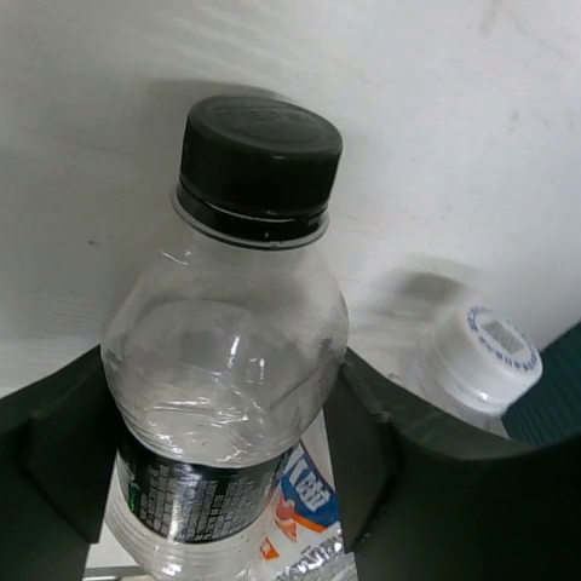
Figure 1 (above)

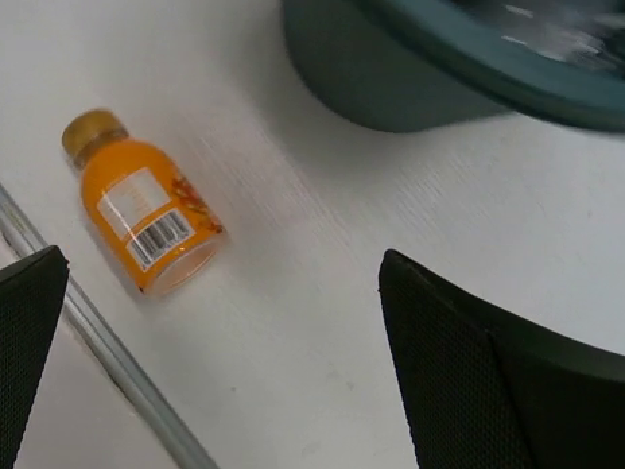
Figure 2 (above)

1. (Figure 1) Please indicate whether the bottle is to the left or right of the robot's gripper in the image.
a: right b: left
a
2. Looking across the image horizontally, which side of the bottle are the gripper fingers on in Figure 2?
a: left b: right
b
